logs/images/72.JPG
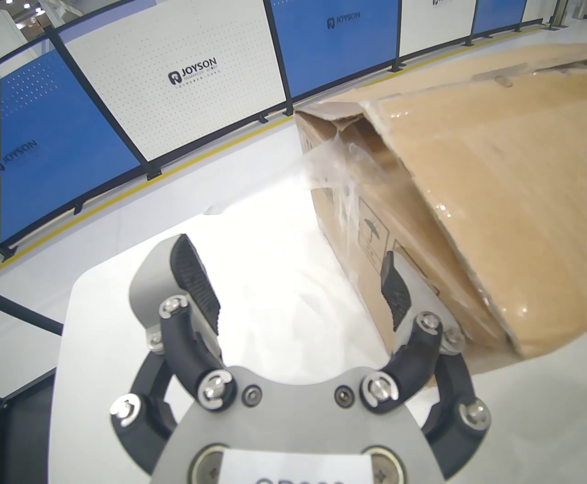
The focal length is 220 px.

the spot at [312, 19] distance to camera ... 188 cm
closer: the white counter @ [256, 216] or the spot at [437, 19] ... The white counter @ [256, 216]
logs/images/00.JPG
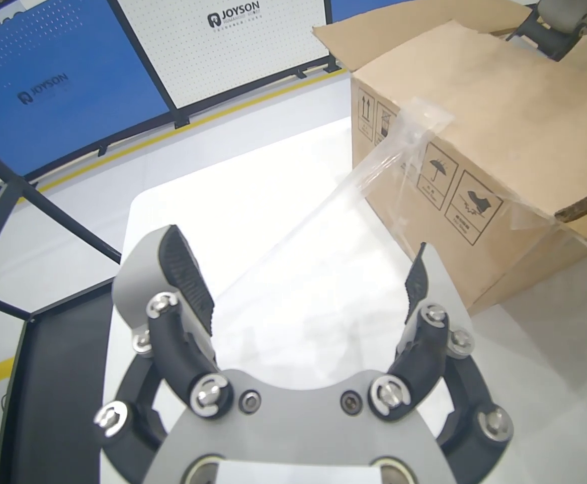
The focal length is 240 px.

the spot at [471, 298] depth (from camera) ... 20 cm
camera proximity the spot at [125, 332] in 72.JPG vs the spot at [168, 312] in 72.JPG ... The spot at [168, 312] in 72.JPG
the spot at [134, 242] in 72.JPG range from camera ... 148 cm
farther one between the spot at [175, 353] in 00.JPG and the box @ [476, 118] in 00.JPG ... The box @ [476, 118] in 00.JPG
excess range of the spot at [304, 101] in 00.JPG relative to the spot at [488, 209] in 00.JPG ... 181 cm
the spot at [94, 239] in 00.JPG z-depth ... 55 cm
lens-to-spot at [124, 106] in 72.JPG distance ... 160 cm
